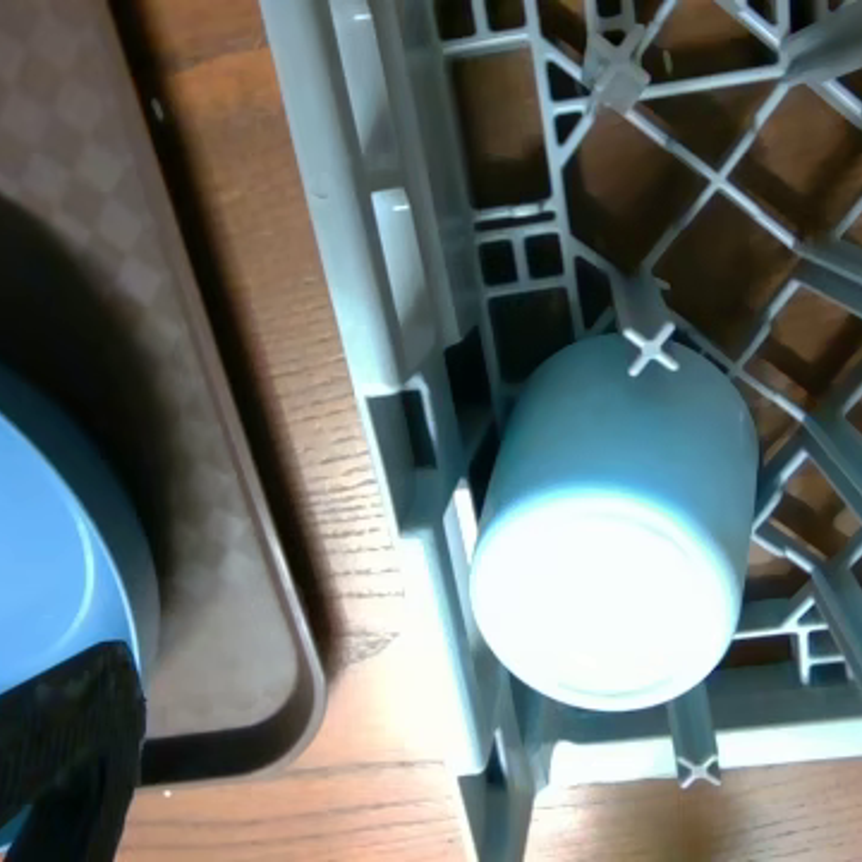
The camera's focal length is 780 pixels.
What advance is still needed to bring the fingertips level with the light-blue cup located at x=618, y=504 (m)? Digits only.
0.060
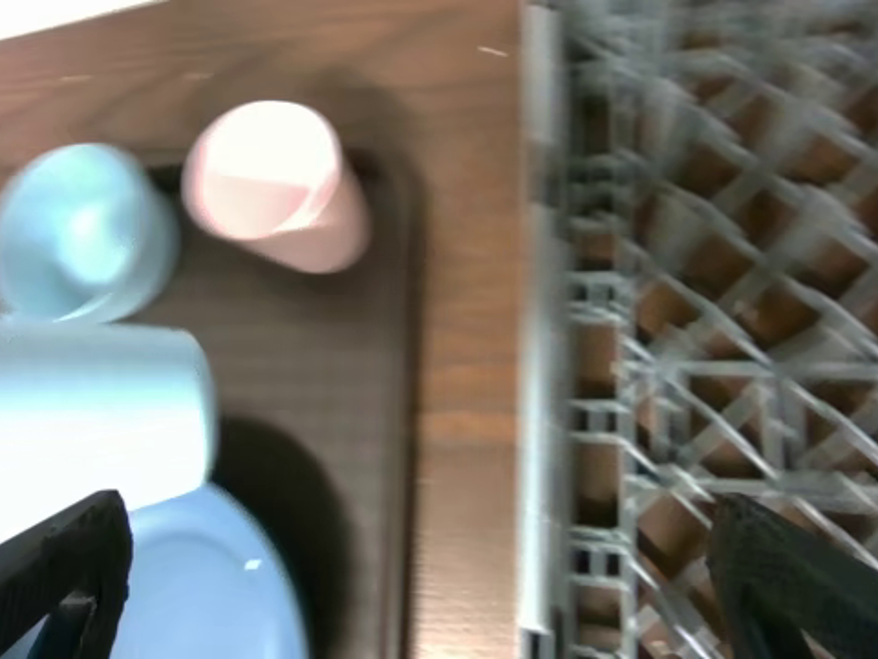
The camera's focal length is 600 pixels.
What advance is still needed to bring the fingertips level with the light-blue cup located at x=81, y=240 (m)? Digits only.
0.332
